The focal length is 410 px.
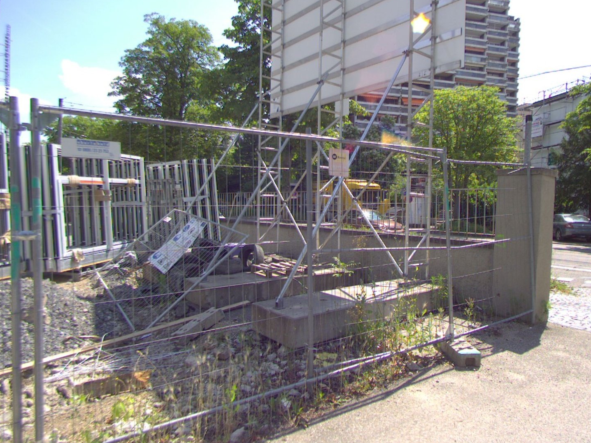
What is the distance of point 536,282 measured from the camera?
818 cm

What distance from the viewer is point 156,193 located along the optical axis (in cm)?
1157

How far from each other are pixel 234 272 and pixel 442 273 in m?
3.29

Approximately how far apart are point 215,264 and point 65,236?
3.98 m

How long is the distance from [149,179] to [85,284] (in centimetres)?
470

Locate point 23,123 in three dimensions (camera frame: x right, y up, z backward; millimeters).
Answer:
(-1389, 485, -2181)

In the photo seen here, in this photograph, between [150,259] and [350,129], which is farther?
[350,129]

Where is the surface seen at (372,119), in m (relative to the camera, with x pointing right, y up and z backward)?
(1.00, 1.27, -5.21)

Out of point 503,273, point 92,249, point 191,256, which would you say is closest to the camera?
point 503,273

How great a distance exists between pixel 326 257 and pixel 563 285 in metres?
5.15

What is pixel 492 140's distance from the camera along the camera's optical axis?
26473mm

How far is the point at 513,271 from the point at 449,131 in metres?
25.0

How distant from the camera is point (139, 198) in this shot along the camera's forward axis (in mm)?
10348

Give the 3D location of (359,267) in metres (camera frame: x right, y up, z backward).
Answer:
(1.18, -0.82, -7.47)

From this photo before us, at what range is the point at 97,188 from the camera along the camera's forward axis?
29.7 feet

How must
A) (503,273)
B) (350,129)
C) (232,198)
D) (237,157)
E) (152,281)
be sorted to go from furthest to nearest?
(237,157), (350,129), (232,198), (152,281), (503,273)

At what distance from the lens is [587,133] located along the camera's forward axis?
933 inches

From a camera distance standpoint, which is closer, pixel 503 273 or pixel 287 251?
pixel 503 273

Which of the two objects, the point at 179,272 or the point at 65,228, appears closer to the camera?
the point at 179,272

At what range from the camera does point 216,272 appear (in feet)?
21.8

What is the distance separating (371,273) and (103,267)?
16.4 feet

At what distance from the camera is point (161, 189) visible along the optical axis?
1097 cm

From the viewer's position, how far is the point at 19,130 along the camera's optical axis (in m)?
2.17
